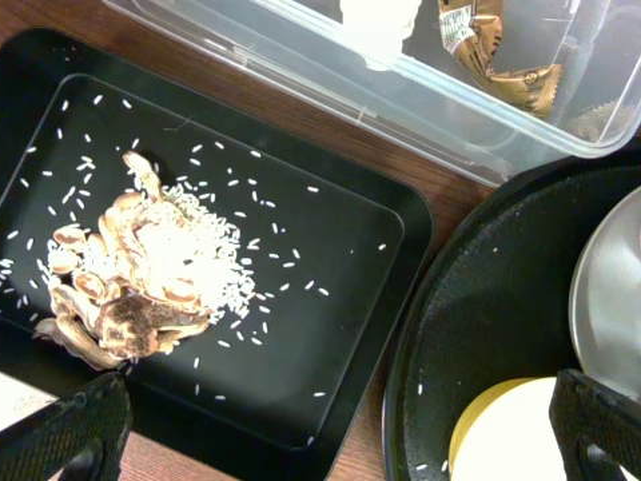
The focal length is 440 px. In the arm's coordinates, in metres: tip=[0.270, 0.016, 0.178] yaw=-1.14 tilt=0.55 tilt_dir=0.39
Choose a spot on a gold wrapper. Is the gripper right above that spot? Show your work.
Gold wrapper: pixel (469, 19)
Going straight down, the gripper lands at: (335, 319)
Gap right in the image ≈ 0.080 m
Gap up in the image ≈ 0.186 m
Image right, in the arm's axes = (cos(yaw), sin(yaw)) = (cos(-1.14), sin(-1.14)) = (0.418, -0.909)
Image up, in the arm's axes = (-sin(yaw), cos(yaw)) = (0.909, 0.418)
Move = gap right × image right + gap up × image up = 0.080 × (0.418, -0.909) + 0.186 × (0.909, 0.418) = (0.203, 0.005) m
Goal = tip + move = (0.270, 0.016) + (0.203, 0.005) = (0.473, 0.021) m
Length of the move = √(0.203² + 0.005²) = 0.203 m
Lined up (within 0.02 m)? 0.203 ≥ 0.02, so no
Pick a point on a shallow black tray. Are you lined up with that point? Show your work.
Shallow black tray: pixel (486, 338)
Going straight down, the gripper lands at: (335, 319)
Gap right in the image ≈ 0.099 m
Gap up in the image ≈ -0.012 m
Image right, in the arm's axes = (cos(yaw), sin(yaw)) = (cos(-1.14), sin(-1.14)) = (0.418, -0.909)
Image up, in the arm's axes = (-sin(yaw), cos(yaw)) = (0.909, 0.418)
Move = gap right × image right + gap up × image up = 0.099 × (0.418, -0.909) + (-0.012) × (0.909, 0.418) = (0.030, -0.095) m
Goal = tip + move = (0.270, 0.016) + (0.030, -0.095) = (0.300, -0.079) m
Length of the move = √(0.030² + (-0.095)²) = 0.100 m
Lined up (within 0.02 m)? 0.100 ≥ 0.02, so no
